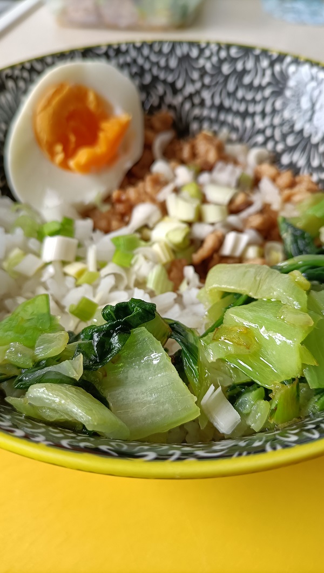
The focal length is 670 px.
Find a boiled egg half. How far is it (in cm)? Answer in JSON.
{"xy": [73, 137], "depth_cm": 24.1}
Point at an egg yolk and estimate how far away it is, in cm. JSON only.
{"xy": [78, 128], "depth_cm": 24.2}
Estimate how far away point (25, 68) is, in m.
0.246
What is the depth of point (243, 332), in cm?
17.0
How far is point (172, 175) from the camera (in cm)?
25.3
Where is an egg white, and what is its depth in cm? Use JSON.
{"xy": [48, 174], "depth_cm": 23.9}
